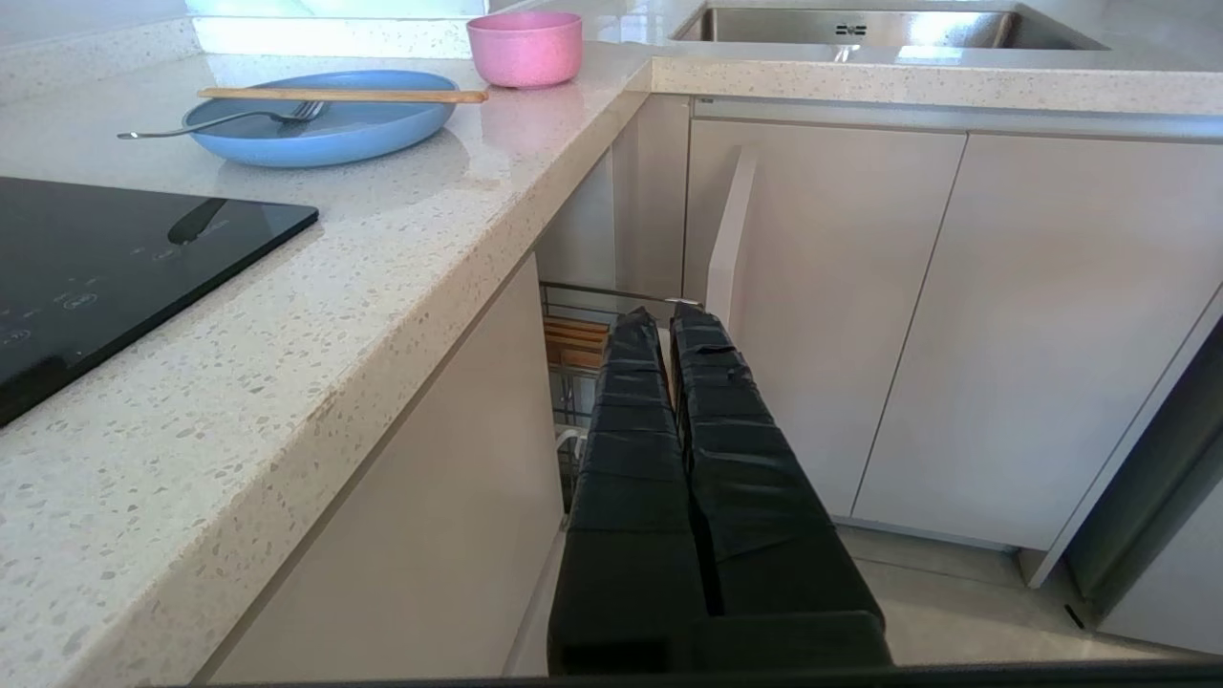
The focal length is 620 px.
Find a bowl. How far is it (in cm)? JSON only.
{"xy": [524, 41], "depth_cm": 57.4}
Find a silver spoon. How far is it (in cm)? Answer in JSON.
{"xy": [308, 111], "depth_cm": 51.0}
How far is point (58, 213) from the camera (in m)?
0.36
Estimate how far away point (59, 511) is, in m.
0.19
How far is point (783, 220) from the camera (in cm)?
79.8
